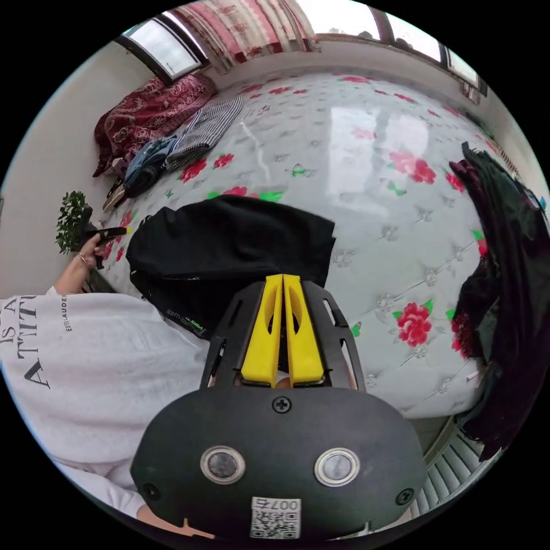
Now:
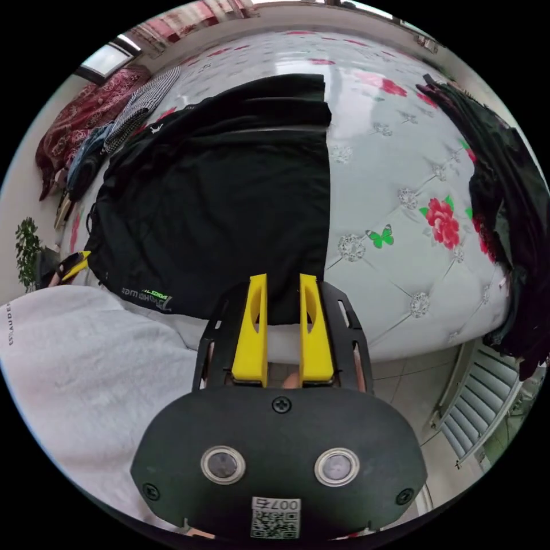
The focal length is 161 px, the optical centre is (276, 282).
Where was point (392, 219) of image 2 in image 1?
[364, 319]
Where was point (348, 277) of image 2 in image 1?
hidden
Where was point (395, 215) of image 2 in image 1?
[368, 316]
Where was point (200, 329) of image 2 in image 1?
hidden
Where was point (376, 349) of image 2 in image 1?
hidden
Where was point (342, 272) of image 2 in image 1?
hidden
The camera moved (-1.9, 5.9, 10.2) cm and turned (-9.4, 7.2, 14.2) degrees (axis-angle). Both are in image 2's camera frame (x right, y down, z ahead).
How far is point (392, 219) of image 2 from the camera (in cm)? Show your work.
Match in image 1: (364, 319)
Lens distortion: too large to triangulate
Depth by eye ≈ 15.2 cm
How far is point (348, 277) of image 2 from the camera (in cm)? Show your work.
Match in image 1: hidden, so can't triangulate
Depth by eye ≈ 16.0 cm
